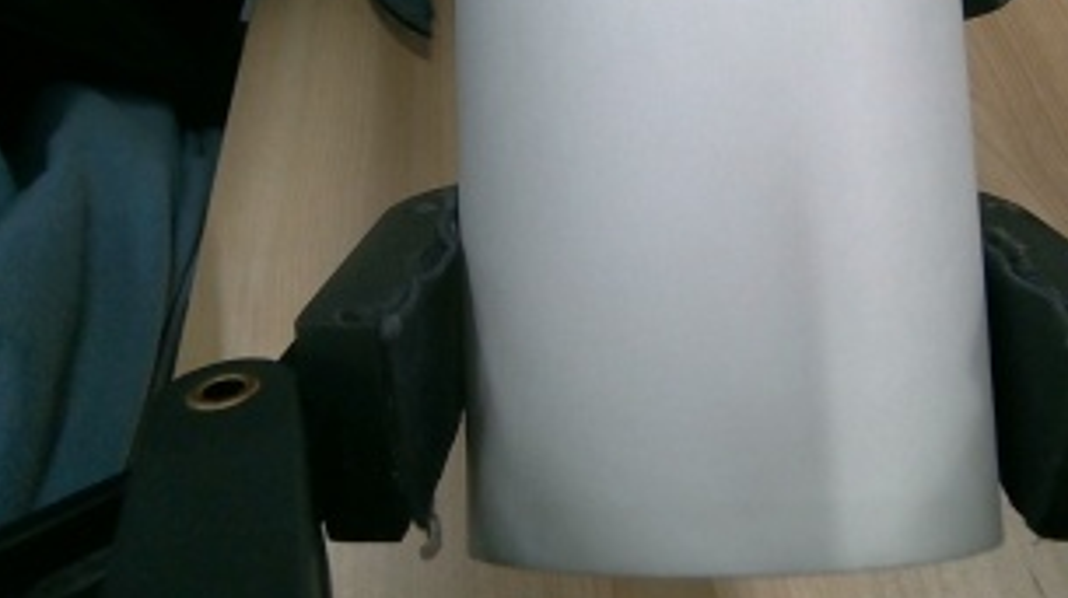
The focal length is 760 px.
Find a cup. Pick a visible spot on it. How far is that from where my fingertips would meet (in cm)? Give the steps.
Where the fingertips would meet: at (695, 243), depth ≈ 11.2 cm
Cup: at (719, 162), depth ≈ 6.9 cm
Forward = object depth − fingertip depth = 6.9 − 11.2 = -4.3 cm
Right of the fingertips ≈ -0.1 cm
Down from the fingertips ≈ -1.0 cm
Distance = √(forward² + right² + down²) = √((-4.3)² + (-0.1)² + (-1.0)²) = 4.4 cm
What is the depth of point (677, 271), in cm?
6.9
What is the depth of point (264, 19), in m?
0.310
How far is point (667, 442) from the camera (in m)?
0.068
